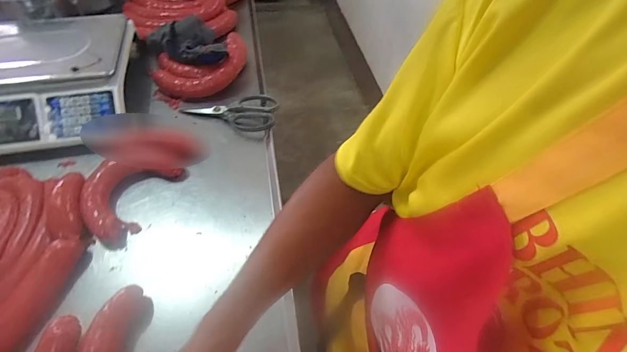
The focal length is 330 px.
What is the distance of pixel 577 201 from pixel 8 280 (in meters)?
0.62

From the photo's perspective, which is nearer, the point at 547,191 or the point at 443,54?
the point at 547,191

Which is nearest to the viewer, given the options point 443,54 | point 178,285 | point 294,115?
point 443,54

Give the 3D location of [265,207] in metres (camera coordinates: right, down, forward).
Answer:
(-0.081, 0.054, 0.556)

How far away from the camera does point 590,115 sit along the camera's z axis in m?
0.15

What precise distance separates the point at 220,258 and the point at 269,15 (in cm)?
232.7

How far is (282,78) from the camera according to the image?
199.3cm

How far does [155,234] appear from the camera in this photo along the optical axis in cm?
51.8

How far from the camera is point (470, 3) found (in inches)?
8.49

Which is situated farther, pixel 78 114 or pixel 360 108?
pixel 360 108

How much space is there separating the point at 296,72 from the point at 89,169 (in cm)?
159.6

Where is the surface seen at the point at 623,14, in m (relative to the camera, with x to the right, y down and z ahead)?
(0.143, -0.075, 0.151)

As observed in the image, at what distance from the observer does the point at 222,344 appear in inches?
11.74

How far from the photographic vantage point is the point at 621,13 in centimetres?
15.1

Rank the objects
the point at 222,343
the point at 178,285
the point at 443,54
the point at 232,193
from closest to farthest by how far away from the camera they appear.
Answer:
the point at 443,54 < the point at 222,343 < the point at 178,285 < the point at 232,193

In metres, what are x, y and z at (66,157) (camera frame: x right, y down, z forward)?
(-0.452, -0.035, 0.598)

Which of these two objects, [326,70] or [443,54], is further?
[326,70]

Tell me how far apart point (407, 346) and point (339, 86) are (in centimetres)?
184.9

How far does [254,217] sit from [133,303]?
204 millimetres

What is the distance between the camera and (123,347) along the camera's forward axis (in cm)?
40.0

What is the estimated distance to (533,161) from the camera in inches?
6.78

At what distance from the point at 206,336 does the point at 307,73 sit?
1892mm

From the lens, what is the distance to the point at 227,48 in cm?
71.1
